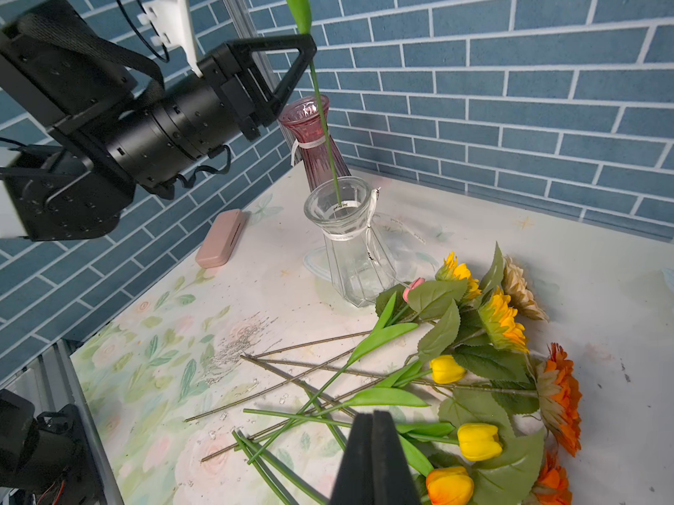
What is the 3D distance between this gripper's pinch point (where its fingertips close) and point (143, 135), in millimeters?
280

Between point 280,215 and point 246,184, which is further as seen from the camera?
point 246,184

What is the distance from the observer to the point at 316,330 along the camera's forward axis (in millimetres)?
482

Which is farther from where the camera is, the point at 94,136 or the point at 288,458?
the point at 288,458

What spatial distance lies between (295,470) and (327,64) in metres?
0.70

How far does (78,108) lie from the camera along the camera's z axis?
9.43 inches

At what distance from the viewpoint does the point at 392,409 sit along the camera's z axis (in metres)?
0.36

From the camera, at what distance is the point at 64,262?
0.64 meters

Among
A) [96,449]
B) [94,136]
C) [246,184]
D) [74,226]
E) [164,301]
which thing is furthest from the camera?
[246,184]

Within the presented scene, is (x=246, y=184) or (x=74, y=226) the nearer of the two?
(x=74, y=226)

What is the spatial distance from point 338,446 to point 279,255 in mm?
378

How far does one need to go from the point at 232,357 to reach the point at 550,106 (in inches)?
24.76

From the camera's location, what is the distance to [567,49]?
35.5 cm

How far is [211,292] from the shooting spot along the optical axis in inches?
24.62

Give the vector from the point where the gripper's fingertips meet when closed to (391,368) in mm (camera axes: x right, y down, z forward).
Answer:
(70, 103, 309)

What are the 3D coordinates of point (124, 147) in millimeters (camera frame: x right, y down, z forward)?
(-175, -81, 260)

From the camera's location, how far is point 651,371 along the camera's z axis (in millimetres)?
293

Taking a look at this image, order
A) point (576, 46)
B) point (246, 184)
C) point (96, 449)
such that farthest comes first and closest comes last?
point (246, 184), point (96, 449), point (576, 46)

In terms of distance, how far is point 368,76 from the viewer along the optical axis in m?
0.58

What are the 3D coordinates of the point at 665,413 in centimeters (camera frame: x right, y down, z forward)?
(35.8, 16.3, 26.7)

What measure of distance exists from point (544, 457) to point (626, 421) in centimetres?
11.1

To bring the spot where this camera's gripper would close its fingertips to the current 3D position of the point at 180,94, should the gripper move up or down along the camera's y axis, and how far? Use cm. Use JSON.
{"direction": "up", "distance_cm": 18.0}

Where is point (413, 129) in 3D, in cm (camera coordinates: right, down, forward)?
(16.5, -24.0, 59.3)

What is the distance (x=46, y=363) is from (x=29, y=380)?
0.03 m

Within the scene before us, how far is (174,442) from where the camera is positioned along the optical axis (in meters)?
0.44

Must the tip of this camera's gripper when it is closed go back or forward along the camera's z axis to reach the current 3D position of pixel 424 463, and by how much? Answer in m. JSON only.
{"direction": "forward", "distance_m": 0.204}

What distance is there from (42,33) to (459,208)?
56.3 centimetres
